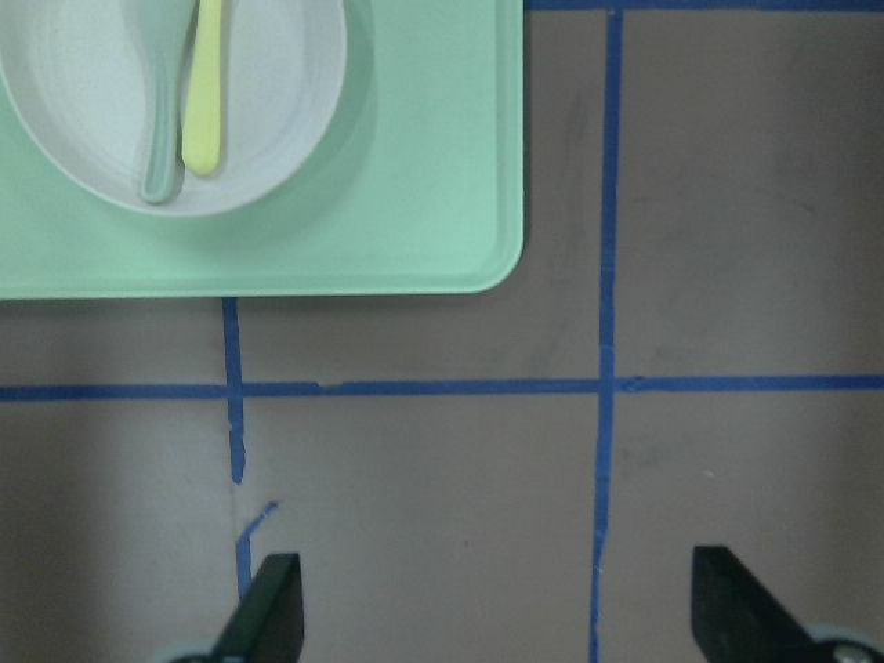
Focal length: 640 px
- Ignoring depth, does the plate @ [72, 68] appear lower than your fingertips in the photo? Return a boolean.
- False
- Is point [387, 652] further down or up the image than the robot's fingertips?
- Down
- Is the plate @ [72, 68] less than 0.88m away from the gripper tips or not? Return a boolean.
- True
